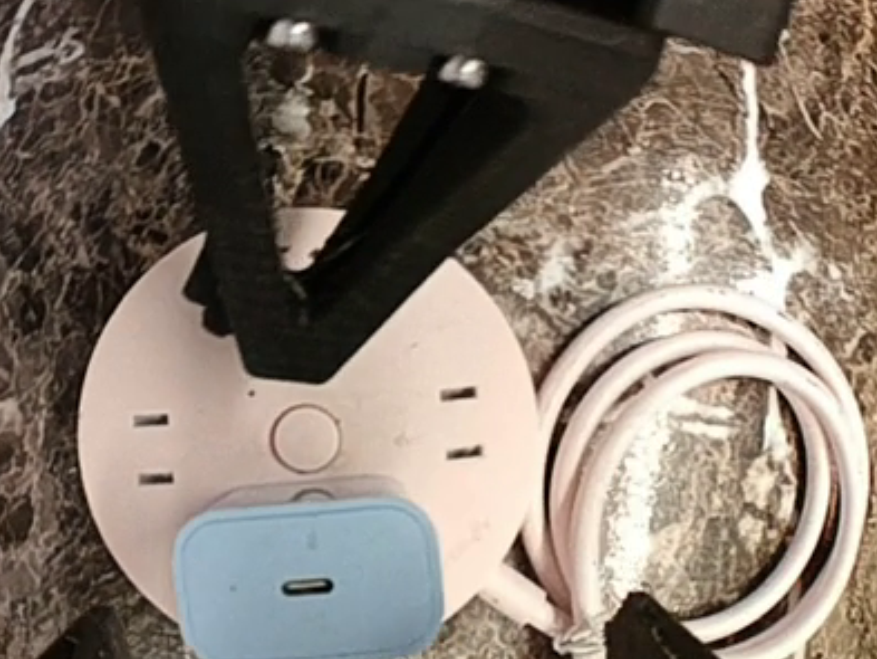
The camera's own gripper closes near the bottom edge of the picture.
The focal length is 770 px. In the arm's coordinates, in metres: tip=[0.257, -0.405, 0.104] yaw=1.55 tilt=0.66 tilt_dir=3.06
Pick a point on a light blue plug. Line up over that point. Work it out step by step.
Light blue plug: at (295, 586)
Spot straight below the gripper: (365, 611)
Offset right in the picture ≈ -0.011 m
Offset up in the picture ≈ 0.004 m
Picture right, in the arm's axes = (cos(yaw), sin(yaw)) = (cos(1.55), sin(1.55)) = (0.021, 1.000)
Picture up, in the arm's axes = (-sin(yaw), cos(yaw)) = (-1.000, 0.021)
Move = offset right · picture right + offset up · picture up = -0.011 · (0.021, 1.000) + 0.004 · (-1.000, 0.021) = (-0.004, -0.011) m
Goal = tip + move = (0.257, -0.405) + (-0.004, -0.011) = (0.253, -0.416) m
Distance to move = √((-0.004)² + (-0.011)²) = 0.012 m
Lined up before moving (within 0.02 m)? 0.012 < 0.02, so yes
